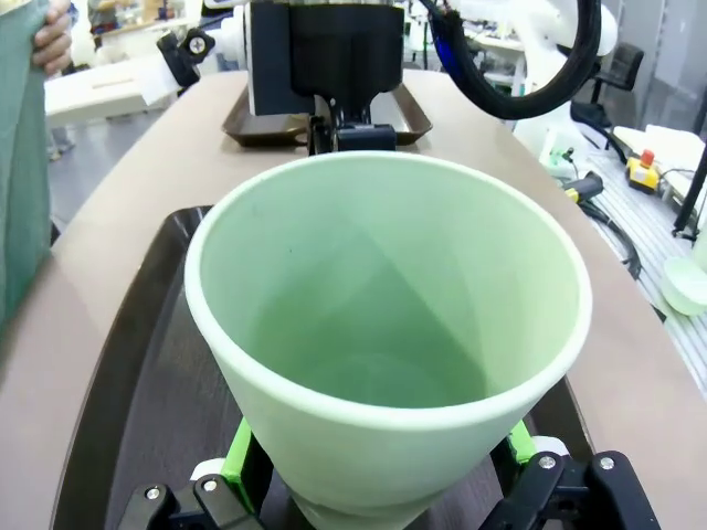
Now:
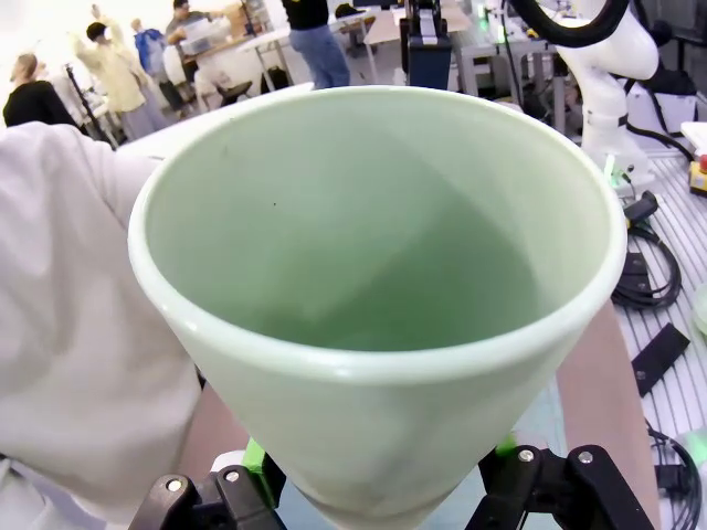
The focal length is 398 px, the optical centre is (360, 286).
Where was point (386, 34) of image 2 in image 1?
hidden
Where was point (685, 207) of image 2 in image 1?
[627, 197]
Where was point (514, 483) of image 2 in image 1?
on the gripper
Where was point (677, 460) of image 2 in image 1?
hidden
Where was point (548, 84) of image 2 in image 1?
hidden
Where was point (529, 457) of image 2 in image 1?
on the gripper
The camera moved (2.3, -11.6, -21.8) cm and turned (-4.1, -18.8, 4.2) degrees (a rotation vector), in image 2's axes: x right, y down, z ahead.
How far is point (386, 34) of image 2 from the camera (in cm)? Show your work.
In image 1: hidden, so can't triangulate
Depth ~ 193.5 cm
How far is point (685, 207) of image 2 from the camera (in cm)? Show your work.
In image 1: (627, 197)
Lens distortion: too large to triangulate
Depth ~ 74.2 cm
